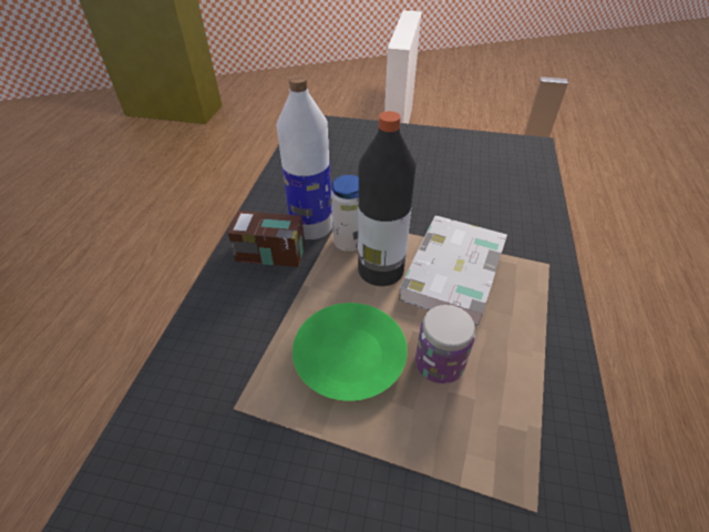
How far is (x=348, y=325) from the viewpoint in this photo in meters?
0.75

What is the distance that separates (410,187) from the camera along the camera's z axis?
0.68 meters

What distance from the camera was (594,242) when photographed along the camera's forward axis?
1918 millimetres

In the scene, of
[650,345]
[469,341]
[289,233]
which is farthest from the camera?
[650,345]

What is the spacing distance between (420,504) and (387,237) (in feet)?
1.27

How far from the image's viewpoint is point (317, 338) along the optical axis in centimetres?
72.7

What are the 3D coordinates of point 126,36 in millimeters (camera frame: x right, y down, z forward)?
(-1200, -1211, 2339)

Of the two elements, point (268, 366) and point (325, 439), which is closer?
point (325, 439)

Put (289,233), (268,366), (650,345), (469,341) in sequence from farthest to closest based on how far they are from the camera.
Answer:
1. (650,345)
2. (289,233)
3. (268,366)
4. (469,341)

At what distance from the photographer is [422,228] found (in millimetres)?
930

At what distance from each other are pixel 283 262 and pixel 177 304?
3.303 ft

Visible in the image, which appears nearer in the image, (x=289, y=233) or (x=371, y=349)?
(x=371, y=349)

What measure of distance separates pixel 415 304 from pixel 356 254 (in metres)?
0.17

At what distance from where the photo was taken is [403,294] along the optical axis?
2.560 feet

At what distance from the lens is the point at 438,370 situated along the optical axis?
0.65 m

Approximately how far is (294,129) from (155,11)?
201.8cm

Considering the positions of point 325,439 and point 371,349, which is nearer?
point 325,439

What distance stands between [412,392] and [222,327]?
0.34 m

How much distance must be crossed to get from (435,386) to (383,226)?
0.853 ft

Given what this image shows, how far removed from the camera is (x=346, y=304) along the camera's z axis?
0.76 meters

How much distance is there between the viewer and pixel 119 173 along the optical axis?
7.504 ft

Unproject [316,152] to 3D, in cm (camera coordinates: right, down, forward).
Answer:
(-6.6, -19.7, 77.0)

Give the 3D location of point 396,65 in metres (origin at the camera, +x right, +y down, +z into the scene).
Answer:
(0.193, -0.930, 2.065)
